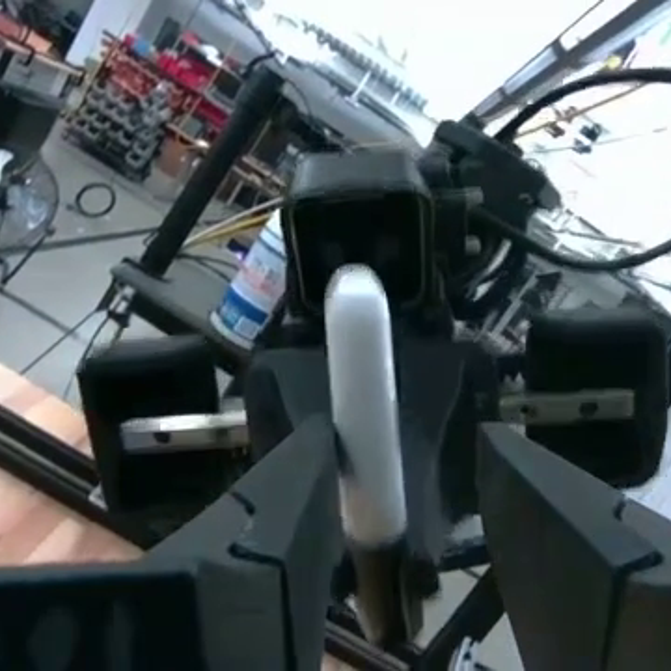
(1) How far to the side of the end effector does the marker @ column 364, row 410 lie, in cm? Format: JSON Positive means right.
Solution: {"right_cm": -0.9}
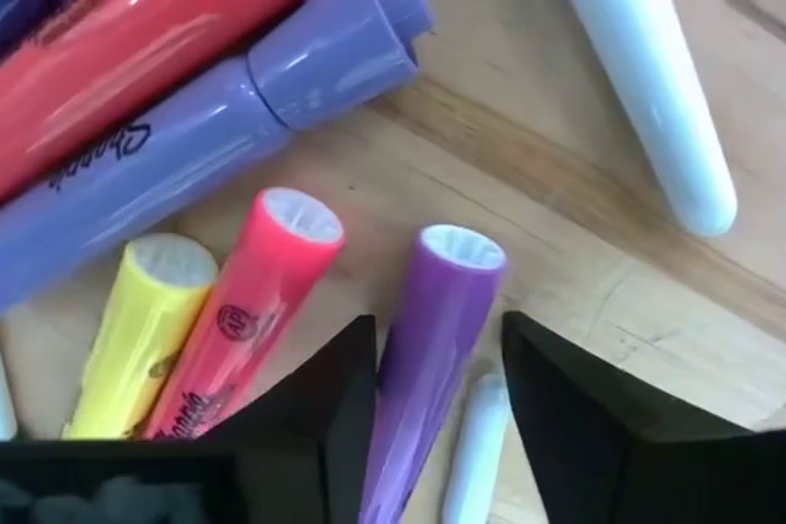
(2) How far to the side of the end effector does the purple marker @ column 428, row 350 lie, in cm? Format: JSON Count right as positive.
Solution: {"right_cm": -0.6}
